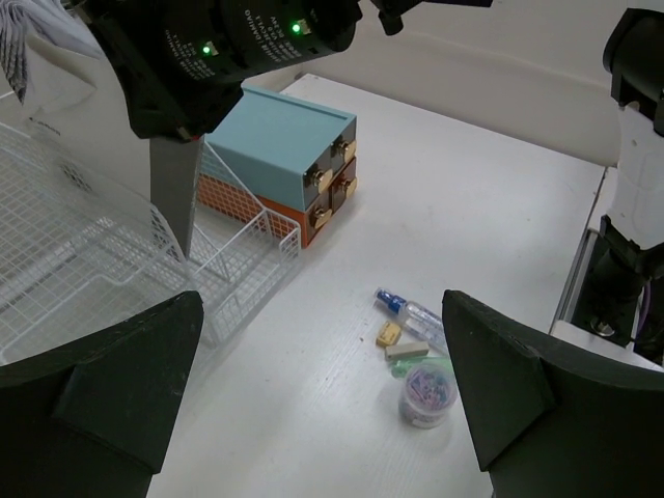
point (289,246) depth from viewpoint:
63 centimetres
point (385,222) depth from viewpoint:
68 centimetres
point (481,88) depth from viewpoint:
82 centimetres
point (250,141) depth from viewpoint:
57 centimetres
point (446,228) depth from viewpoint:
67 centimetres
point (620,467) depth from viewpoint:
6 centimetres
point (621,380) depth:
6 centimetres
